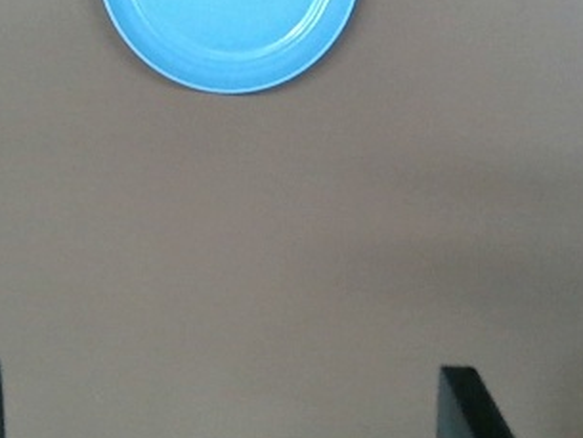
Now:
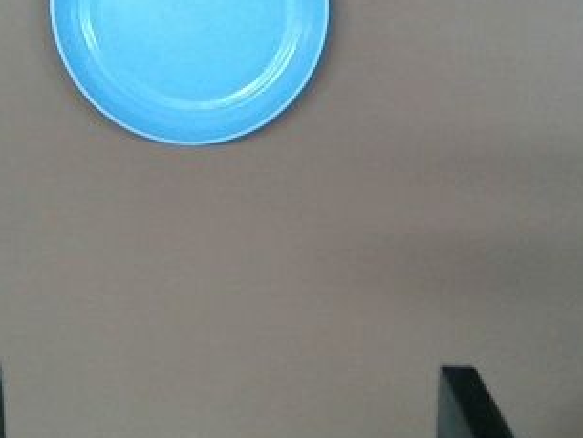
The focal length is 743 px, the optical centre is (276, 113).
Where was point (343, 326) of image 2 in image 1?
[360, 274]
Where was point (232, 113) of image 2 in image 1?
[264, 65]
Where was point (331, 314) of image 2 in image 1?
[349, 263]
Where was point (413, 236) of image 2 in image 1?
[431, 190]
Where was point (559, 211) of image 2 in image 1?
[570, 171]
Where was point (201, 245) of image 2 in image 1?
[228, 192]
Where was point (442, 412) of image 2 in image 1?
on the gripper
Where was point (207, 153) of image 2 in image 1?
[238, 103]
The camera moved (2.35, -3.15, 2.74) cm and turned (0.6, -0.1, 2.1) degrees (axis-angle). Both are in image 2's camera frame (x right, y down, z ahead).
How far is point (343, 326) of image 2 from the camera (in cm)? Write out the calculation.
In image 1: (360, 274)
Lens distortion: small
Corrected for the turn = (360, 274) rotated by (-0.6, 0.1, -2.1) degrees = (368, 279)
Parallax in y = 279 - 326 = -47 px
Pixels from centre = 279 - 113 = 166 px
Depth = (focal length * move down - pixels from centre * move ahead) / parallax = (743 * (-3.15) - 166 * 2.74) / (-47) = (-2340.45 - 454.84) / (-47) = -2795.29 / (-47) = 59.5 cm
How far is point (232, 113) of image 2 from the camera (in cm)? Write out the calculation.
In image 1: (264, 65)
Lens distortion: small
Corrected for the turn = (264, 65) rotated by (-0.6, 0.1, -2.1) degrees = (264, 73)
Parallax in y = 73 - 113 = -40 px
Pixels from centre = 73 - 113 = -40 px
Depth = (focal length * move down - pixels from centre * move ahead) / parallax = (743 * (-3.15) - (-40) * 2.74) / (-40) = (-2340.45 - (-109.6)) / (-40) = -2230.85 / (-40) = 55.8 cm
